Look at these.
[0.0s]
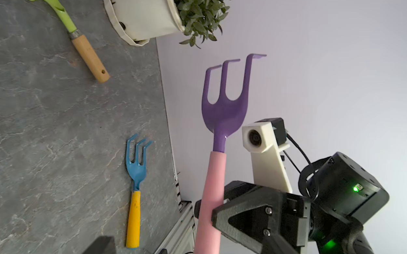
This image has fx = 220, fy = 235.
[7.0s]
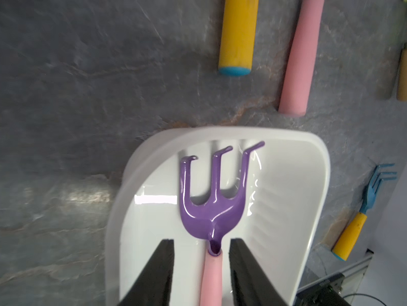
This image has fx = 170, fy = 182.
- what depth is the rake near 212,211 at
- Looks like 6.4 inches.
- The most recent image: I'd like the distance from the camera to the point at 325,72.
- That's 8.2 inches.
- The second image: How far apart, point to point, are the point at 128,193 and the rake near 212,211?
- Approximately 4.3 inches.
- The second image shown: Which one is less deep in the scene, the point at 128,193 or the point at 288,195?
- The point at 128,193 is closest.
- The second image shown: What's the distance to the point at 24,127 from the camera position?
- About 3.8 inches.
